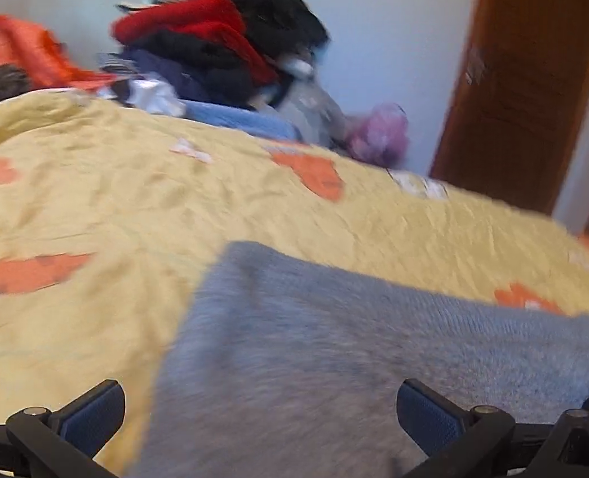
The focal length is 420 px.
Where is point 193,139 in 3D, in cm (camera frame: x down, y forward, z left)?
(-13.9, 55.7, 13.7)

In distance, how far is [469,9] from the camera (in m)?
1.949

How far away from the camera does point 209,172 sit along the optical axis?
1.510ft

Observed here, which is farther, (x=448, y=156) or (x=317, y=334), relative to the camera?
(x=448, y=156)

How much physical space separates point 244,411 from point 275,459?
0.096 ft

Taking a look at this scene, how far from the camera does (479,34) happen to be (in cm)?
195.7

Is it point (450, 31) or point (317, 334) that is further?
point (450, 31)

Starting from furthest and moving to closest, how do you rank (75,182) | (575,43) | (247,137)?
(575,43) > (247,137) > (75,182)

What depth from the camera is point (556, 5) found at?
1.831 m

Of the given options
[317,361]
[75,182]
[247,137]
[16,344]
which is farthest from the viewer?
[247,137]

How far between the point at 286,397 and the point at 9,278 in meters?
0.183

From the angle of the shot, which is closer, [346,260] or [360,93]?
[346,260]

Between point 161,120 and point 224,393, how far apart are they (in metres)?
0.545

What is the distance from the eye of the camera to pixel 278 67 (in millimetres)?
1761

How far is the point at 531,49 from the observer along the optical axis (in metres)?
1.963

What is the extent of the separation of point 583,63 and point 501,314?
8.462 feet

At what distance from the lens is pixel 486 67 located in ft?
6.675

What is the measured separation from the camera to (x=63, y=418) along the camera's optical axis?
8.6 centimetres

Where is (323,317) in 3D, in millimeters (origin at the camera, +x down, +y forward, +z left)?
(50, 263, -19)

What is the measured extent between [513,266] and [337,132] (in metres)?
1.612

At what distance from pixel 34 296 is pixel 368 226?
33.2cm

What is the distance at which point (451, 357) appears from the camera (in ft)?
0.842

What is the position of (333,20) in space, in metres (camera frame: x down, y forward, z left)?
(-1.180, 2.048, -0.228)
